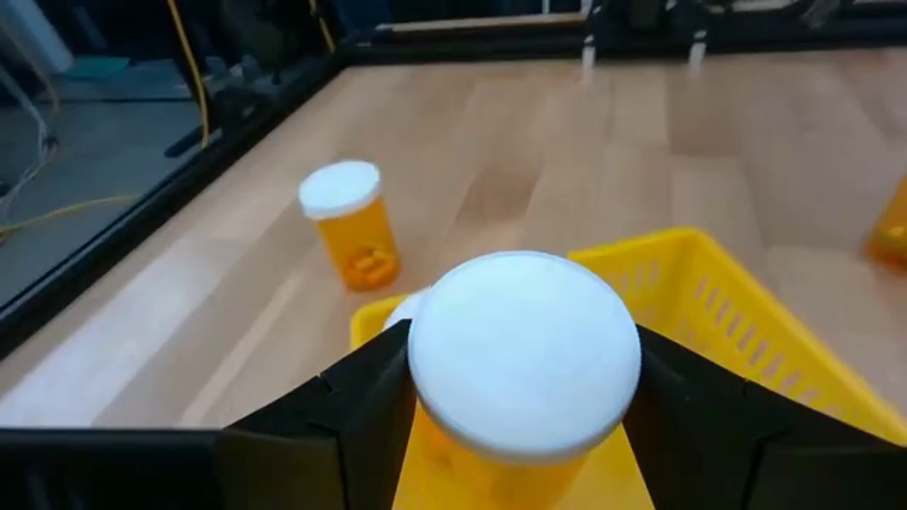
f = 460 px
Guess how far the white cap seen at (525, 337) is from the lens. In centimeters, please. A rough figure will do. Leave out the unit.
8
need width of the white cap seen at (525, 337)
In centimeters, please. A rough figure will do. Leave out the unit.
4
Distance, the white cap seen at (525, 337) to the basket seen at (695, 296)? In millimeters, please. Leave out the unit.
146
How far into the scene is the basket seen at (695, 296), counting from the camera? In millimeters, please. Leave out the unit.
195
